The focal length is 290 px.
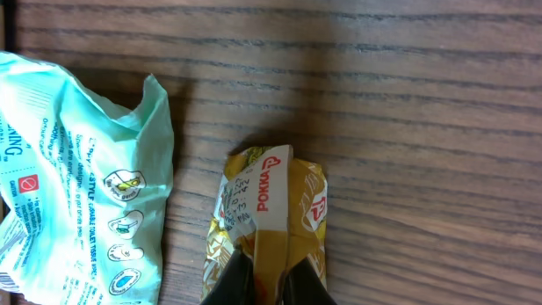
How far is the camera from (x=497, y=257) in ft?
0.398

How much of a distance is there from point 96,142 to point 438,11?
0.111 m

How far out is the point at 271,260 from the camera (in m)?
0.072

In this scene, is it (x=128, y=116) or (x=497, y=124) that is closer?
(x=128, y=116)

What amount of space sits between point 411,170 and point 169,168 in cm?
9.1

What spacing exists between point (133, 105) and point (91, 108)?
35mm

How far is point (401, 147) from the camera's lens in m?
0.108

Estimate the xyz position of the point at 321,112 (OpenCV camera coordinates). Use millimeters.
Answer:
(19, -15, 106)

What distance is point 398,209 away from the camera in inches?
4.61

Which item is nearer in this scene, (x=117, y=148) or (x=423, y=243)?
(x=117, y=148)

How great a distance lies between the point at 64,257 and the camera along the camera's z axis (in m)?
0.102

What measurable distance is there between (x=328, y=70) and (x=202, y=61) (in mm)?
45

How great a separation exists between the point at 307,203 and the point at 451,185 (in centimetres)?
6.2

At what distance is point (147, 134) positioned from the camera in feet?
0.273

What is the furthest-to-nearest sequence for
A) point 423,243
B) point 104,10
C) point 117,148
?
point 423,243 > point 104,10 > point 117,148

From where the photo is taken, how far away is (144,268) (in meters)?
0.117

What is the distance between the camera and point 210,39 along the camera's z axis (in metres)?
0.100

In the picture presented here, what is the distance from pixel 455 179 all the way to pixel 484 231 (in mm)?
28

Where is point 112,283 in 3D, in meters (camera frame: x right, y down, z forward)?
(-0.062, 0.051, 0.111)

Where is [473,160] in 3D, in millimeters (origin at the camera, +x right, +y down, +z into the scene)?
(76, 3, 107)

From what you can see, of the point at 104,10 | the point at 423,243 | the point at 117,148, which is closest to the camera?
the point at 117,148

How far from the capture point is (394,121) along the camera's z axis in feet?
0.343

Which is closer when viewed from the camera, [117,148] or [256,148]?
[117,148]
